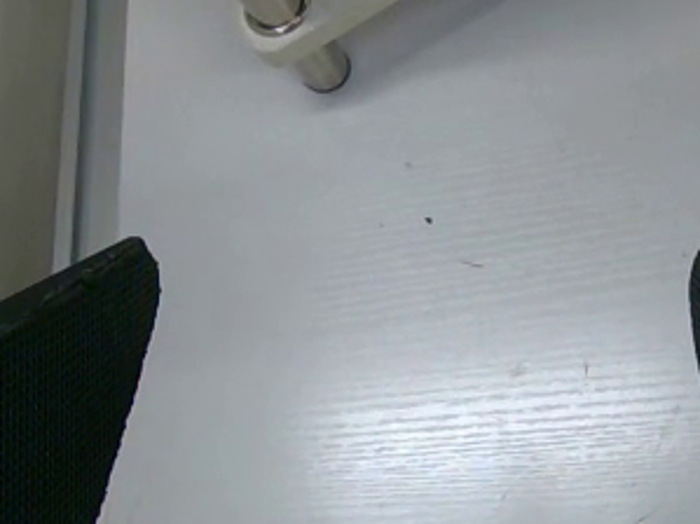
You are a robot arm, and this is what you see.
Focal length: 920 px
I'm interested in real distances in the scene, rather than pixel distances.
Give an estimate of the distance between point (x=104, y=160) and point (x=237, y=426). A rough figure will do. Point (x=104, y=160) and point (x=237, y=426) sit about 17 centimetres from each other.
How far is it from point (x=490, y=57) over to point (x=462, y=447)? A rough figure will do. Point (x=490, y=57) and point (x=462, y=447) sit about 19 centimetres from each other.
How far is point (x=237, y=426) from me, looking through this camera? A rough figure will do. The distance between the lens and point (x=237, y=426) is 43 centimetres.
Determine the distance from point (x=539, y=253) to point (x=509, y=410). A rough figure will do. The 3D distance between point (x=539, y=253) and point (x=509, y=410) comes to 7 centimetres.
